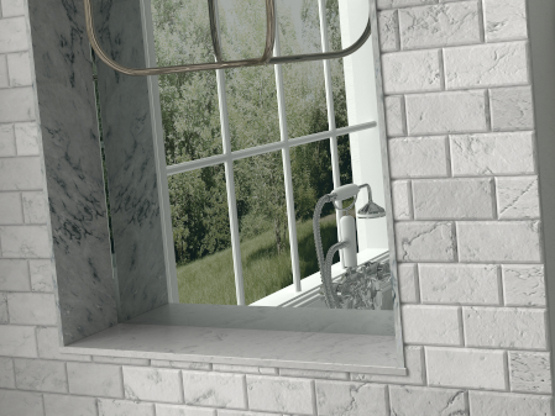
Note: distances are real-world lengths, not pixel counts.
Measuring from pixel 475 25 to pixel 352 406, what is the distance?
2.16 feet

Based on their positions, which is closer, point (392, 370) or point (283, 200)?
point (392, 370)

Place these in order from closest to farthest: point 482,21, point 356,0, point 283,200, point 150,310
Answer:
point 482,21
point 356,0
point 283,200
point 150,310

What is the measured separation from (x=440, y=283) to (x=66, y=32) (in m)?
0.90

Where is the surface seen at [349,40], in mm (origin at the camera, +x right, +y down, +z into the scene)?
(127, -298, 1939)

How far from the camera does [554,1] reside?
176cm

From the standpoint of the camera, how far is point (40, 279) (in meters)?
2.12

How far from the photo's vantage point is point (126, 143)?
2.19 meters

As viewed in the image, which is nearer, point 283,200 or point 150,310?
point 283,200

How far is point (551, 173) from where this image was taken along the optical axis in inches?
67.6

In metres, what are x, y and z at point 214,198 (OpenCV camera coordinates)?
(-0.12, -0.02, 2.12)

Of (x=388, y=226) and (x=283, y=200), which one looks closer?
(x=388, y=226)

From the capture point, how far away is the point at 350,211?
1.99m

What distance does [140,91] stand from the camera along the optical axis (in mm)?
2160

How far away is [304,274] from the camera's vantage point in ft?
6.74

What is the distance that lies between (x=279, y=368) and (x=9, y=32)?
82cm

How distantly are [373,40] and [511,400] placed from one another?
1.95ft

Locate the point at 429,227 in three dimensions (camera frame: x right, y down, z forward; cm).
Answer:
(24, 3, 173)

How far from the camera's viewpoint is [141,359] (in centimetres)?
203

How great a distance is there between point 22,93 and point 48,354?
1.68 feet

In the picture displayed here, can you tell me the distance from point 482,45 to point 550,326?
1.43 feet

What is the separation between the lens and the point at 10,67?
2.07 metres

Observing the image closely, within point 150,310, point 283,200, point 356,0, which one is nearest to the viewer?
point 356,0
